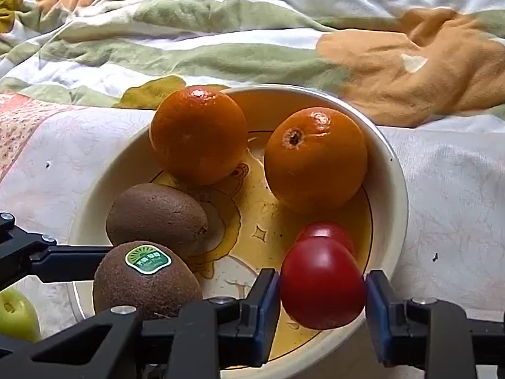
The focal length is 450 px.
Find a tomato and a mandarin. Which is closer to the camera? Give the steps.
Tomato: at (320, 281), depth ≈ 13.4 cm
Mandarin: at (196, 130), depth ≈ 25.9 cm
Comparison: 13.4 < 25.9
Closer: tomato
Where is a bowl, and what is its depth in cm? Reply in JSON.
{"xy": [250, 231], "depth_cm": 26.3}
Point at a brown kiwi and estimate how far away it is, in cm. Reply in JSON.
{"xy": [160, 289], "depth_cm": 17.9}
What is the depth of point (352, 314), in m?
0.135
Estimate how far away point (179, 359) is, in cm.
7.2
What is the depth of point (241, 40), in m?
0.697
